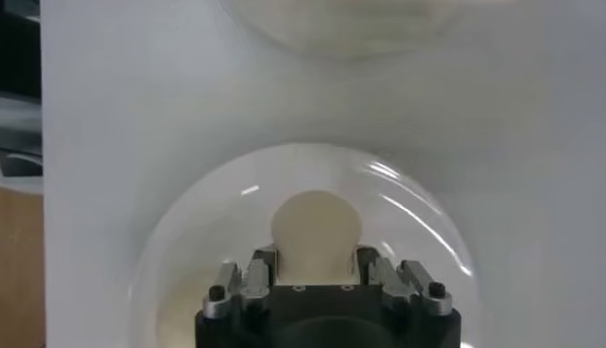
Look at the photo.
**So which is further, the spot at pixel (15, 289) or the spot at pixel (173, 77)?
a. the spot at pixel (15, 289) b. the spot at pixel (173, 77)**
a

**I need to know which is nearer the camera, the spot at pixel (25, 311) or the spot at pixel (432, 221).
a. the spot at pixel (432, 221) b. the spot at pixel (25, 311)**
a

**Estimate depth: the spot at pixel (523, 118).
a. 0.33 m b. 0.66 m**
a

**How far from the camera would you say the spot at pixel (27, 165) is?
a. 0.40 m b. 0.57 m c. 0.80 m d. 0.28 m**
c

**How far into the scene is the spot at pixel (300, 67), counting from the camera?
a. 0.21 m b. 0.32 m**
b

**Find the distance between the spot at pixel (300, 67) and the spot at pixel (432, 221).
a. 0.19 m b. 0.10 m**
a

